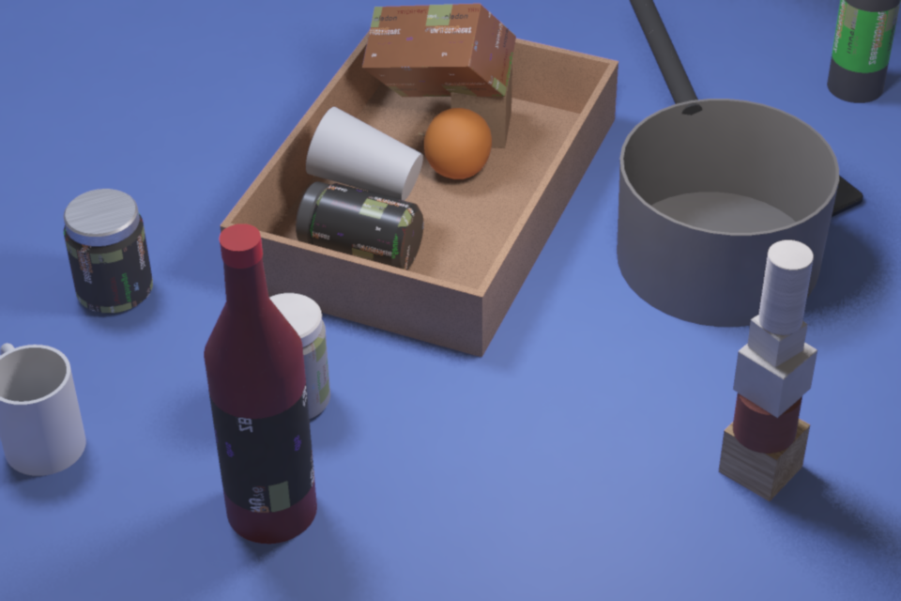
Question: The cup at pixel (362, 157): how long?
[A] 11 cm [B] 20 cm
Answer: [A]

Question: Tell me if the cup at pixel (362, 157) would slide into a 10 cm opening without touching the sides.
[A] Yes [B] No
Answer: [A]

Question: I need the width of the bottle at pixel (259, 402).
[A] 7 cm [B] 13 cm
Answer: [A]

Question: The block at pixel (772, 379) and the mug at pixel (42, 422): distance?
[A] 60 cm [B] 124 cm [C] 257 cm
Answer: [A]

Question: distance the bottle at pixel (259, 402) and the cup at pixel (362, 157)
[A] 16 cm [B] 25 cm [C] 39 cm [D] 60 cm
Answer: [C]

